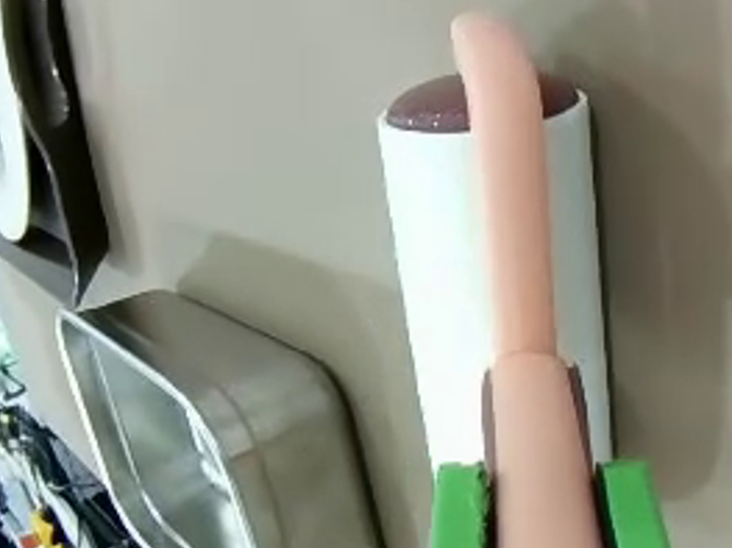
lens-to-point column 371, row 365 distance ... 34 centimetres
the drum at column 441, row 265 ↔ point column 59, row 452 distance ... 188 centimetres
d(point column 521, row 70, point column 371, row 365) ... 19 centimetres
lens-to-point column 212, row 237 distance ... 42 centimetres
lens-to-drum at column 441, row 265 distance ... 19 centimetres
distance camera to point column 98, row 510 ... 195 centimetres
measured distance point column 98, row 510 to point column 313, row 407 ... 173 centimetres
